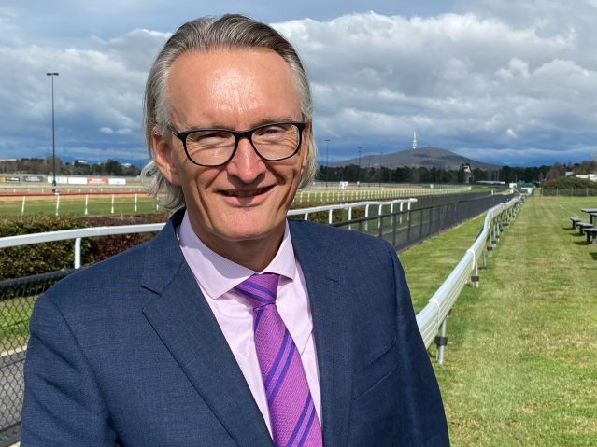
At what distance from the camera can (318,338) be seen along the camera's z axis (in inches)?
52.6

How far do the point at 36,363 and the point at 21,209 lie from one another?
3547 centimetres

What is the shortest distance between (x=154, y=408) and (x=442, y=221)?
80.8ft

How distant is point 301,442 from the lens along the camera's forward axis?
1.26 m

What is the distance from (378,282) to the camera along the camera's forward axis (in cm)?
151

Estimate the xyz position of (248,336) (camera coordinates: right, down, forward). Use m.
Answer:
(-0.09, 0.20, 1.34)

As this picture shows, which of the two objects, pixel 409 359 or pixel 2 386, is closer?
pixel 409 359

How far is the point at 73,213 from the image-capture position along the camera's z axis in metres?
31.0

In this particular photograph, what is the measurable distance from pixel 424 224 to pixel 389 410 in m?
20.4

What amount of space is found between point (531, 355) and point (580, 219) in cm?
2397

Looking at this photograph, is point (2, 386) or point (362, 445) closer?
point (362, 445)

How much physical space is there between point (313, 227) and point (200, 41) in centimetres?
47

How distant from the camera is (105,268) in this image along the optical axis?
52.8 inches

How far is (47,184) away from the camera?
73.4 m

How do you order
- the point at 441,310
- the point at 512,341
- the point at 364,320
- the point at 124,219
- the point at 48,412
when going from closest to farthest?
the point at 48,412, the point at 364,320, the point at 441,310, the point at 512,341, the point at 124,219

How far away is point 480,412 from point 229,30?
4.59 meters

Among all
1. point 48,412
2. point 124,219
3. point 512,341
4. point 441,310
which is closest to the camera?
point 48,412

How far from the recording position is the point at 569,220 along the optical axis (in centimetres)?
3345

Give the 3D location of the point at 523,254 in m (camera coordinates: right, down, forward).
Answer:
(5.27, 0.72, 17.71)

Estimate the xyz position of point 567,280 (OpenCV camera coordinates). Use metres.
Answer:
(4.61, 0.97, 12.89)

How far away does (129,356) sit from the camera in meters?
1.20

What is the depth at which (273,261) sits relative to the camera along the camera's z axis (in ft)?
4.58

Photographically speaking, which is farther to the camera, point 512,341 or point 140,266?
point 512,341
